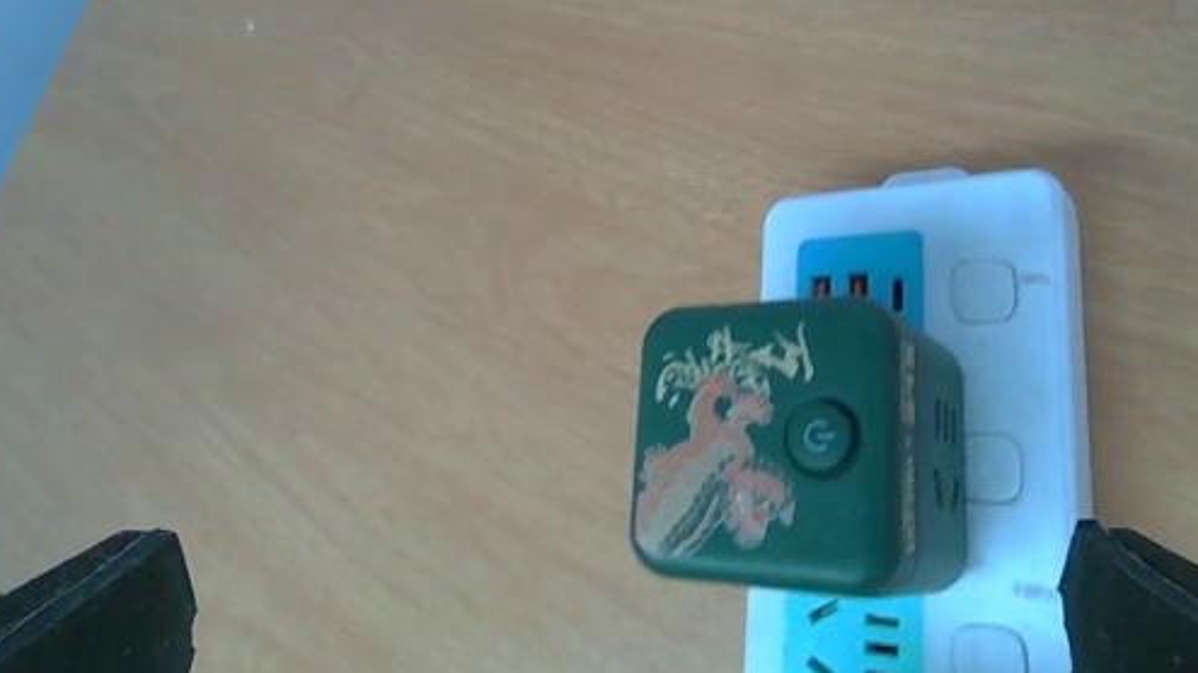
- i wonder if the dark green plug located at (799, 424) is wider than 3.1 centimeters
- yes
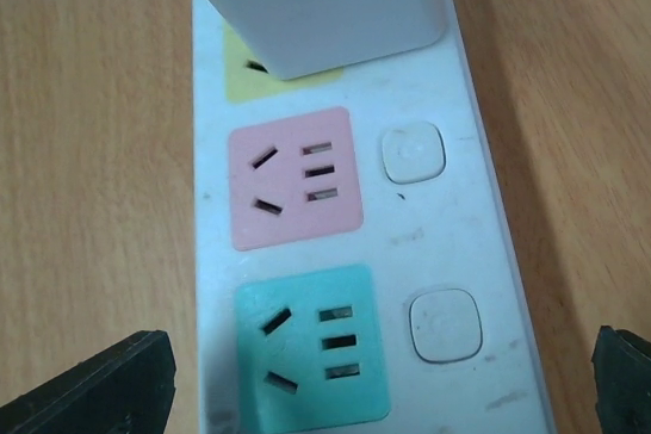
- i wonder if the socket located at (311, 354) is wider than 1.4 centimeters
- yes
